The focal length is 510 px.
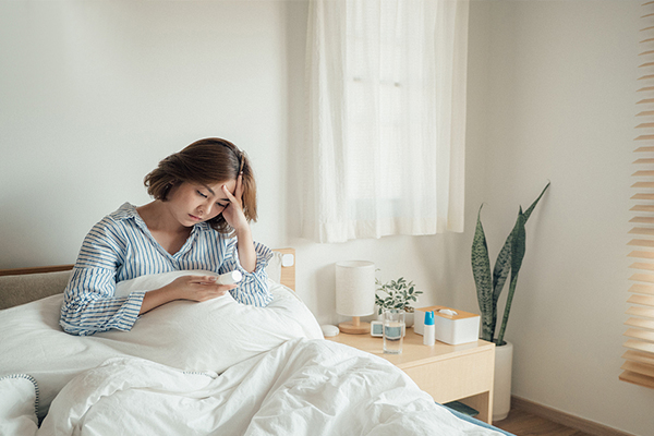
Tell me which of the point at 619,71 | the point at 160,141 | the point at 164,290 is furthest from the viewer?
the point at 619,71

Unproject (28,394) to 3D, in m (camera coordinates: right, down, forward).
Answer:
(-0.66, 0.39, 1.12)

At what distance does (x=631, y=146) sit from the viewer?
2334 mm

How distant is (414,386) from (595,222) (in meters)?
1.70

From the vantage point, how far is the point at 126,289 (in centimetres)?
147

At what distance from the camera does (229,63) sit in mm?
2139

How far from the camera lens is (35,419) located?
1097 millimetres

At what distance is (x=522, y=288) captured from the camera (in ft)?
9.16

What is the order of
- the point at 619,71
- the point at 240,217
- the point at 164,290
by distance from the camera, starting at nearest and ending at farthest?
the point at 164,290 < the point at 240,217 < the point at 619,71

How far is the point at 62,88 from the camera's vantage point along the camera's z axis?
181 cm

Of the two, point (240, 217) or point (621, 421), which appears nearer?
point (240, 217)

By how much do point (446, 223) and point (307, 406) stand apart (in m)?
1.79

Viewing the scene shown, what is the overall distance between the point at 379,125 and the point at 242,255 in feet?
3.30

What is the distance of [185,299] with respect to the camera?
1401 millimetres

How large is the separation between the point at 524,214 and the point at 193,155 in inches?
68.3

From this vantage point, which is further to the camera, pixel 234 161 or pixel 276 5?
pixel 276 5

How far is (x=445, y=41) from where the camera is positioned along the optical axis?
2.56 m

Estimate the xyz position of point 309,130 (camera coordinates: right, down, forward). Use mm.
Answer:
(-81, -395, 2271)

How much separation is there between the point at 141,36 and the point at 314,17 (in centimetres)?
73

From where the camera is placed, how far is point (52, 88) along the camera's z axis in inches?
70.6

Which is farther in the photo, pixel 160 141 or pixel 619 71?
pixel 619 71

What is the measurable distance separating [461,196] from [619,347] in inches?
40.3

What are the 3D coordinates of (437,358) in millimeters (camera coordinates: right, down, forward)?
(450, 570, 2055)
